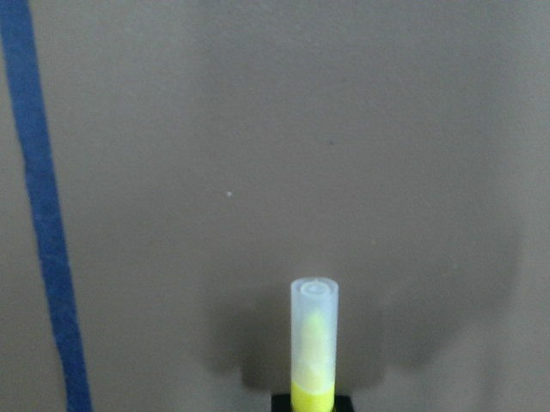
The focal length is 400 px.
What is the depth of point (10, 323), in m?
0.141
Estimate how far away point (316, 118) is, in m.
0.123
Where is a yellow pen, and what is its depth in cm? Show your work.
Pixel: (314, 295)
Opposite edges: (291, 344), (335, 344)
Size in pixels = 335 − 291 = 44 px
Real size ≈ 1.5 cm
Depth = focal length × real size ÷ size in pixels = 400 × 1.5 ÷ 44 = 13.6 cm
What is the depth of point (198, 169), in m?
0.127
